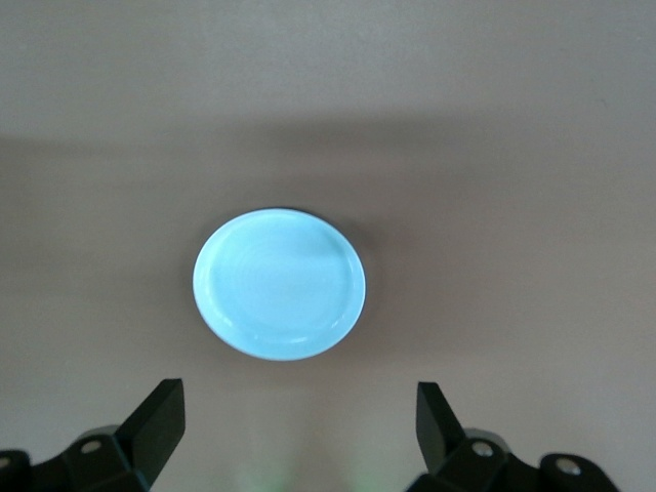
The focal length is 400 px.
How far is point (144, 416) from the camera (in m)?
0.121
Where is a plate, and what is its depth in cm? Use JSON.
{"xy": [279, 276], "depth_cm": 43.9}
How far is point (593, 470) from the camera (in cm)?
9.5
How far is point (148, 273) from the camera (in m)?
0.438
